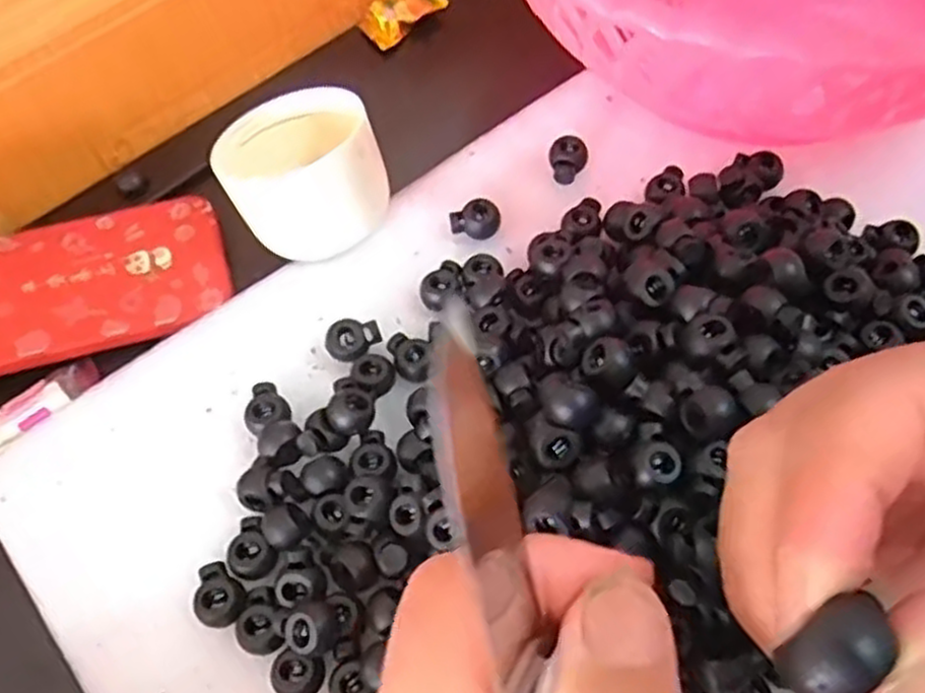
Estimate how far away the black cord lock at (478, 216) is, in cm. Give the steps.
Opposite edges: (449, 219), (500, 219)
Physical size ≈ 2.3 cm
Size in the image = 500 - 449 = 51 px
Focal length ≈ 780 px
Depth = focal length * physical size / size in the image = 780 * 2.3 / 51 = 35.2 cm
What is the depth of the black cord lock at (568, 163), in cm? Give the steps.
Opposite edges: (569, 134), (568, 184)
Physical size ≈ 2.3 cm
Size in the image = sqrt((569 - 568)^2 + (184 - 134)^2) = 50 px
Depth = focal length * physical size / size in the image = 780 * 2.3 / 50 = 35.9 cm
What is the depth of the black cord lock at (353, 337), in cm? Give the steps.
Opposite edges: (325, 340), (382, 340)
Physical size ≈ 2.4 cm
Size in the image = 382 - 325 = 57 px
Depth = focal length * physical size / size in the image = 780 * 2.4 / 57 = 32.8 cm
